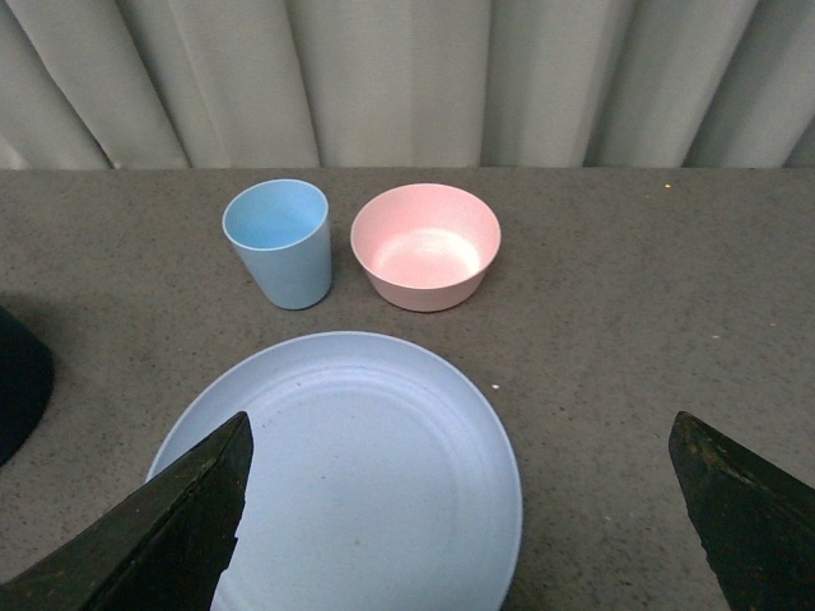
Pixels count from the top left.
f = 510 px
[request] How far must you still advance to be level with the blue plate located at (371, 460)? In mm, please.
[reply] 161 mm
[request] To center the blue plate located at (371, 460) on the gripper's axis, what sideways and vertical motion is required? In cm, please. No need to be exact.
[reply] left: 3 cm; down: 18 cm
